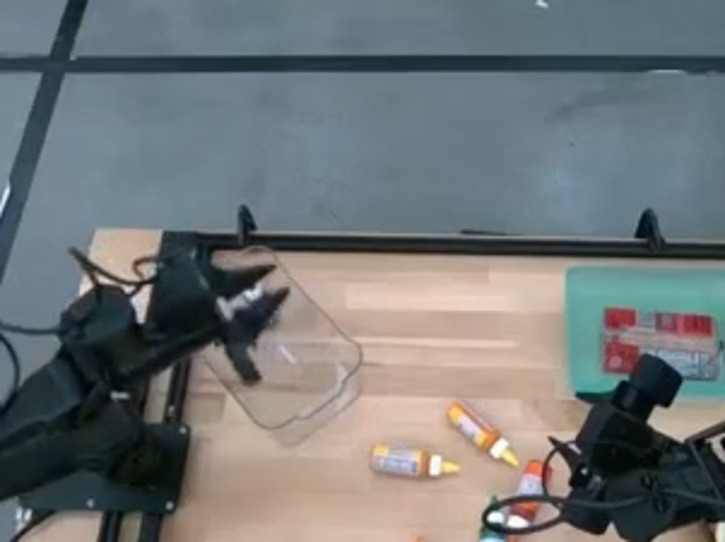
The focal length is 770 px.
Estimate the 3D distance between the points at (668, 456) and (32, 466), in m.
0.70
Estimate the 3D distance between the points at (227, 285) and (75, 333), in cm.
18.1
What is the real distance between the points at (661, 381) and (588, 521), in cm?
15.5
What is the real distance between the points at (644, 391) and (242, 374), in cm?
41.9
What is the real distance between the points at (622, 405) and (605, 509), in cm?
10.6
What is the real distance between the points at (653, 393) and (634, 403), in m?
0.02
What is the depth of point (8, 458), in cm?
86.7
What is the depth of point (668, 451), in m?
0.72
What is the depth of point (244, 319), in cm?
83.2
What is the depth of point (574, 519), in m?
0.75
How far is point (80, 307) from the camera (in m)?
0.75
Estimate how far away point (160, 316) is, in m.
0.83
